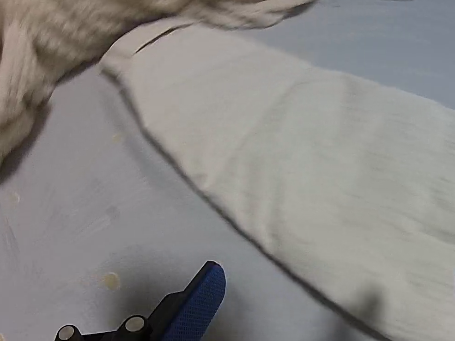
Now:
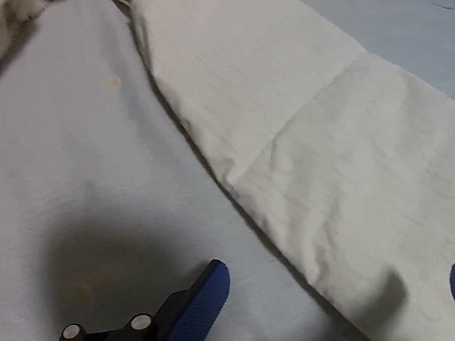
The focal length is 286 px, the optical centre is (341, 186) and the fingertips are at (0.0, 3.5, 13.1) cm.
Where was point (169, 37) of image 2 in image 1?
[151, 96]
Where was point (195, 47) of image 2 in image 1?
[171, 100]
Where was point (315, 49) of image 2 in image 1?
[262, 77]
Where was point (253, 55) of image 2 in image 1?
[214, 96]
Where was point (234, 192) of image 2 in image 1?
[208, 196]
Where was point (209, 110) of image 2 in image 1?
[186, 143]
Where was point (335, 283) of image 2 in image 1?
[289, 251]
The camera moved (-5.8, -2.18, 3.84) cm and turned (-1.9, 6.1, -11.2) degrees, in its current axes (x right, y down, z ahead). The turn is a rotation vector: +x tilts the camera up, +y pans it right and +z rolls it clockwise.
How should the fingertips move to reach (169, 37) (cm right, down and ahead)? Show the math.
Same point in image 1: (151, 96)
Lens distortion: too large to triangulate
Depth by eye ~ 14.7 cm
Right of the camera ~ -11.6 cm
Down from the camera ~ -10.0 cm
From the fingertips = (right, down, depth) - fingertips = (-11.6, -10.0, 14.7) - (0.0, 3.5, 13.1) = (-11.6, -13.5, 1.6) cm
Between the fingers? no
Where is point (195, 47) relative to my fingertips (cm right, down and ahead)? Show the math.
Same point in image 1: (171, 100)
Lens distortion: too large to triangulate
Depth by eye ~ 15.5 cm
Right of the camera ~ -9.7 cm
Down from the camera ~ -9.2 cm
From the fingertips = (right, down, depth) - fingertips = (-9.7, -9.2, 15.5) - (0.0, 3.5, 13.1) = (-9.7, -12.7, 2.4) cm
Between the fingers? no
